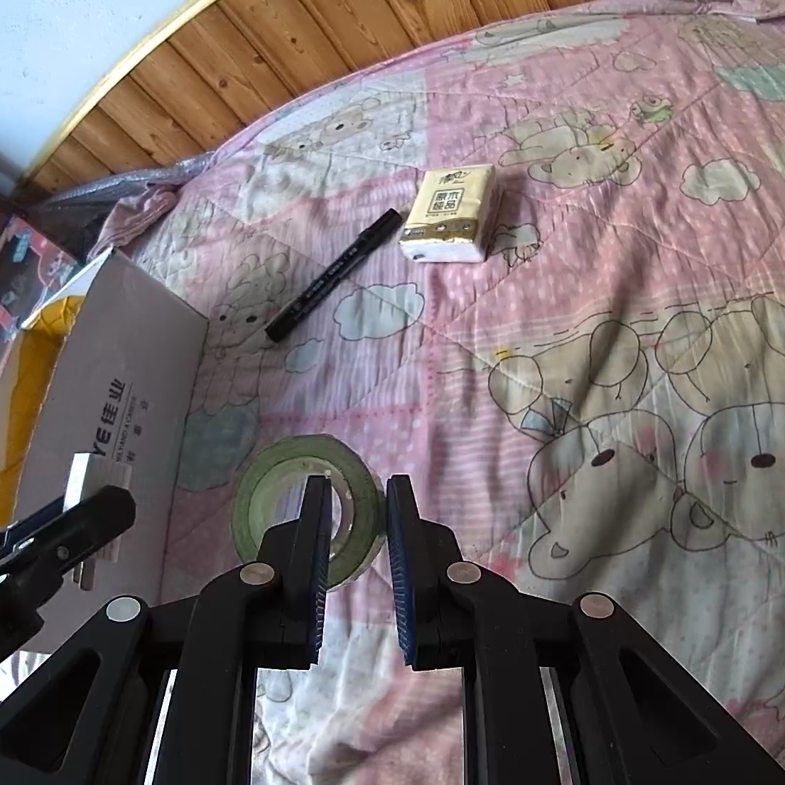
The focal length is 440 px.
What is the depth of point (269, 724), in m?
0.19
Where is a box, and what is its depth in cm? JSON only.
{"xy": [123, 360], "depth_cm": 29.8}
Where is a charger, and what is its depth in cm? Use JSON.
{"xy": [91, 474], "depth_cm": 14.9}
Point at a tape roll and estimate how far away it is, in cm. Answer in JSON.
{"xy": [280, 488], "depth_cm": 13.2}
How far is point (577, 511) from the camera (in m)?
0.17
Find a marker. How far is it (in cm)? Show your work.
Position in the image: (333, 275)
Edge pixels: (267, 337), (400, 212)
Apparent size = sqrt((400 - 267)^2 + (337 - 212)^2) = 183 px
Real size ≈ 13.8 cm
Distance = focal length * real size / apparent size = 440 * 13.8 / 183 = 33.2 cm
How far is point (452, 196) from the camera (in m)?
0.27
